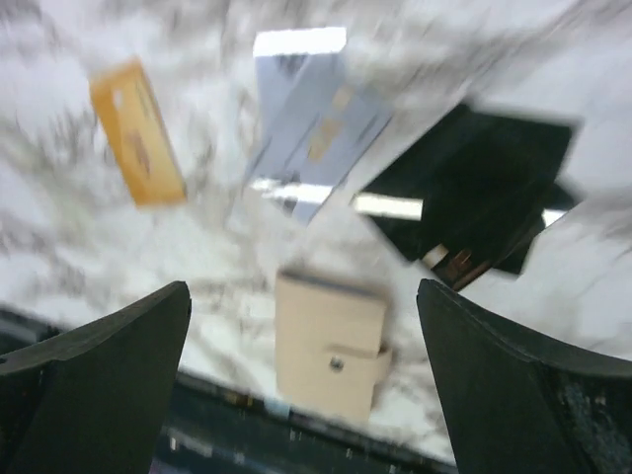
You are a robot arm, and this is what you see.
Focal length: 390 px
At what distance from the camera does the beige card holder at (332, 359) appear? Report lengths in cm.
27.4 cm from the camera.
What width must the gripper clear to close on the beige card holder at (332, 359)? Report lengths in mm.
About 83 mm across.
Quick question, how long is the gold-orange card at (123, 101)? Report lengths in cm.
I make the gold-orange card at (123, 101) about 9.7 cm.
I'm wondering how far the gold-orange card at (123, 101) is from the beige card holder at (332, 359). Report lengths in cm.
Looks like 23.3 cm.
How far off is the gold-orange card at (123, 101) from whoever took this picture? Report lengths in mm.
It's 269 mm away.
